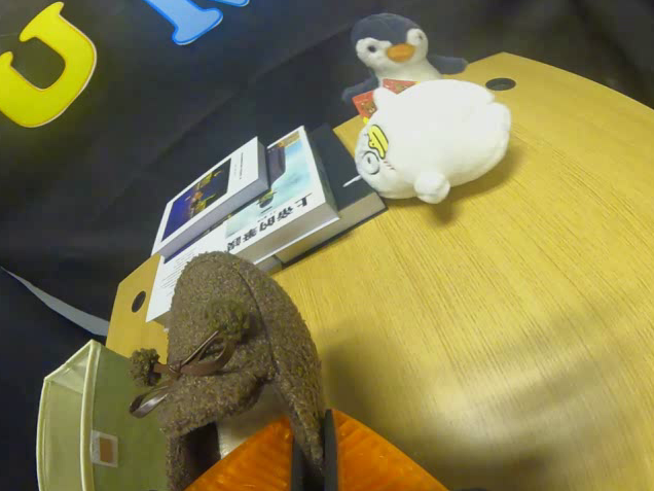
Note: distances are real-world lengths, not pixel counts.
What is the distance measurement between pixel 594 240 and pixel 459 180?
6.39 inches

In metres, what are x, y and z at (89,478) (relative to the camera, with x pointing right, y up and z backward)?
(-0.216, -0.231, -0.172)

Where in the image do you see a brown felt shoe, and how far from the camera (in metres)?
(239,352), 0.134 metres

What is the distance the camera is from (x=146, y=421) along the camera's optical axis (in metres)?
0.282

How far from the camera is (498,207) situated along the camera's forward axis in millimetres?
338

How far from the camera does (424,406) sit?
254 mm

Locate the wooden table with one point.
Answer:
[573,313]

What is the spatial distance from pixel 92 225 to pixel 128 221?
0.112 metres

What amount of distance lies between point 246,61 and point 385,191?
18.18 inches

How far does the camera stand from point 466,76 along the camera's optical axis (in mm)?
538

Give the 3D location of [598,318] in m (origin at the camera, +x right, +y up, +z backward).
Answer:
(0.237, -0.062, -0.215)

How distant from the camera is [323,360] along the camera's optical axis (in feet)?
1.103

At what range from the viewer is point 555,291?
0.832 ft

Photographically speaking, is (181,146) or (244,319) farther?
(181,146)

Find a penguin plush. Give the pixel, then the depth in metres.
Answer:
(393,48), 0.354 metres

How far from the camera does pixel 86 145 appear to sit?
1.982ft

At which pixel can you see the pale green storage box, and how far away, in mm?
[89,435], 209 mm

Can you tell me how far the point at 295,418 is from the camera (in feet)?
0.370

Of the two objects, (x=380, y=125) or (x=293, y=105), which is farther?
(x=293, y=105)

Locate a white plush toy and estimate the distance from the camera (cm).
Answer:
(439, 143), 32.4 cm

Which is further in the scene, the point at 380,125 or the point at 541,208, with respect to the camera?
the point at 380,125

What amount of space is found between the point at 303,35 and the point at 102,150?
522mm
